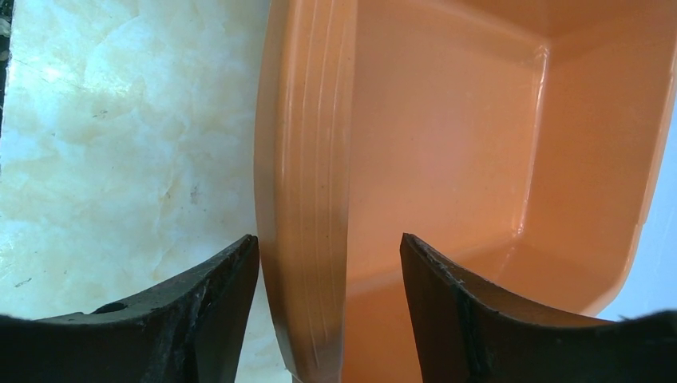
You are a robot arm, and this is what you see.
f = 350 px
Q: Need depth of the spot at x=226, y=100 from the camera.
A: 18.5 centimetres
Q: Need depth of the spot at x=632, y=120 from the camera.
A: 31.7 centimetres
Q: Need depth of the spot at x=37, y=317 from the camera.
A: 15.4 centimetres
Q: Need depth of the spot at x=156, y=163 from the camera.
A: 17.1 centimetres
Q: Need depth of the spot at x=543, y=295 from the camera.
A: 29.0 centimetres
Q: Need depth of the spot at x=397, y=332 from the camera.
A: 22.7 centimetres
